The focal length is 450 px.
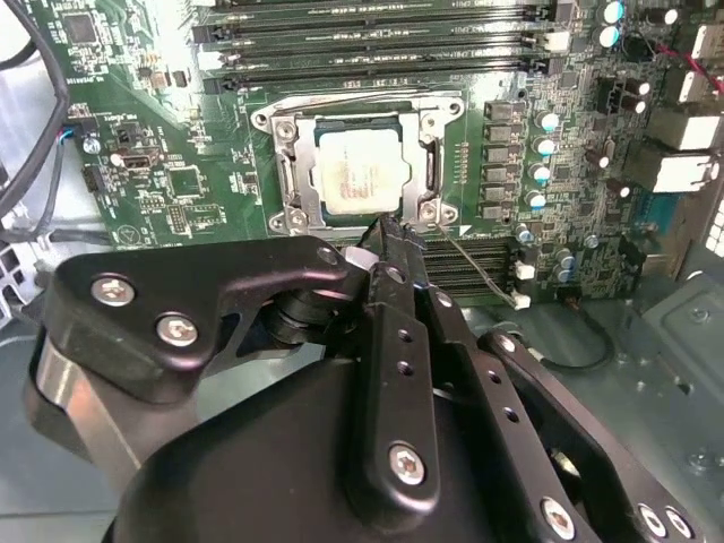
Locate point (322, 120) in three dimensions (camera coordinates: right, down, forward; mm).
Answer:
(-18, -71, 214)

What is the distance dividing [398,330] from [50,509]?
0.179 metres

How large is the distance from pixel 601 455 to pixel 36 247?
1.014 ft

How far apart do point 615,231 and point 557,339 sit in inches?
2.74

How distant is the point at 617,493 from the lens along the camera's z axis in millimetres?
81

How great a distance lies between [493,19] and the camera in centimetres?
19.5

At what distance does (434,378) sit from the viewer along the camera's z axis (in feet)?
0.343

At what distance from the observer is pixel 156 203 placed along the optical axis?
240 mm

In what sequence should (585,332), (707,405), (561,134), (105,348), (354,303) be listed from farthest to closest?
(585,332), (561,134), (707,405), (354,303), (105,348)

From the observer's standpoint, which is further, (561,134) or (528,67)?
(561,134)

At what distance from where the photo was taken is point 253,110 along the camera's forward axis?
21.6 centimetres

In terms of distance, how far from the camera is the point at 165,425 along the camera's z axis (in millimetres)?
66

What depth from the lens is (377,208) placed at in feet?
0.766

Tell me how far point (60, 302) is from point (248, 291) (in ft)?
0.106

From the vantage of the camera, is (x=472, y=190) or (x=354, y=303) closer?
(x=354, y=303)

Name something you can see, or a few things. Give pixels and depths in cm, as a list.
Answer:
- silver-grey cpu cover (415, 151): 21.9 cm
- motherboard (225, 137): 22.3 cm

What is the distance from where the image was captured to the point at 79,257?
0.073 m

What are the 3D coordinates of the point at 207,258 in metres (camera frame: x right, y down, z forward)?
(-0.030, -0.002, 0.088)
